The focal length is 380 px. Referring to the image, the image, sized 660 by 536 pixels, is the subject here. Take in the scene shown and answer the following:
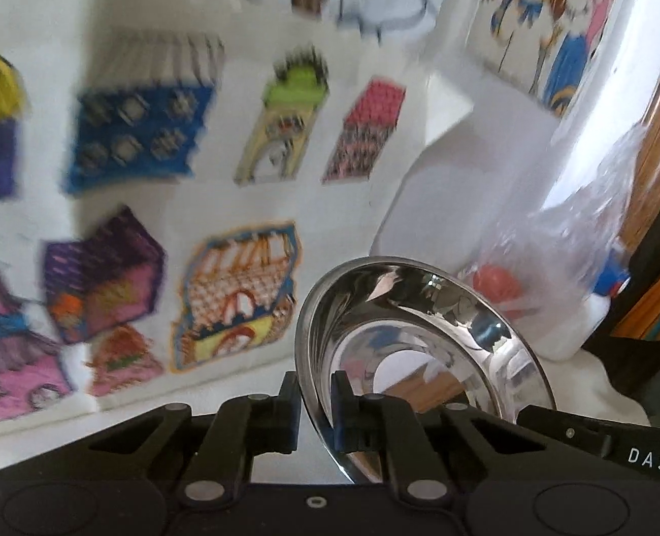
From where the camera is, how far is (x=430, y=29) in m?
0.172

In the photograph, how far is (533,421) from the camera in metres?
0.173

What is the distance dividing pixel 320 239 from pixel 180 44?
0.145 m

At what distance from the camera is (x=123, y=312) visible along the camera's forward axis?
6.70 inches

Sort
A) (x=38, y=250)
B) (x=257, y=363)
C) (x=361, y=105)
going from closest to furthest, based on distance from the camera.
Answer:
1. (x=38, y=250)
2. (x=361, y=105)
3. (x=257, y=363)

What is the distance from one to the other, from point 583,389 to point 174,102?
48.9 cm

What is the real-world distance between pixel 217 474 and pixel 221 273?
0.486ft

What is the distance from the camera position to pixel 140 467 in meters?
0.060

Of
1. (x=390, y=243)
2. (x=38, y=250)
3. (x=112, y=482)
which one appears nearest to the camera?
(x=112, y=482)

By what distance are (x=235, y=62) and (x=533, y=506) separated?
162mm

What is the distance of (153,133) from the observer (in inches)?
5.06

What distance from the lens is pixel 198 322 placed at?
208 millimetres

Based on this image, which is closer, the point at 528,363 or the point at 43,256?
the point at 43,256

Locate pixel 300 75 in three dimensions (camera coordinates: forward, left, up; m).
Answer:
(0.152, 0.012, 0.085)

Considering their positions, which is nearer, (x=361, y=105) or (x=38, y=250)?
(x=38, y=250)

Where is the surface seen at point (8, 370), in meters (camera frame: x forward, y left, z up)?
(0.139, 0.167, -0.051)

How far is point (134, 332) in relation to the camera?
0.596ft

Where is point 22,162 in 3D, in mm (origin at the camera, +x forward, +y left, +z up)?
(97, 108, 40)

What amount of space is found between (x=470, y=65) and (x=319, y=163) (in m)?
0.124

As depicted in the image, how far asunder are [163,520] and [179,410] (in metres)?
0.049

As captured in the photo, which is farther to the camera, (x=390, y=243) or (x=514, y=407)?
(x=390, y=243)

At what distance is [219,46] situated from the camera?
0.122m

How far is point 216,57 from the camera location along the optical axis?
0.124 metres
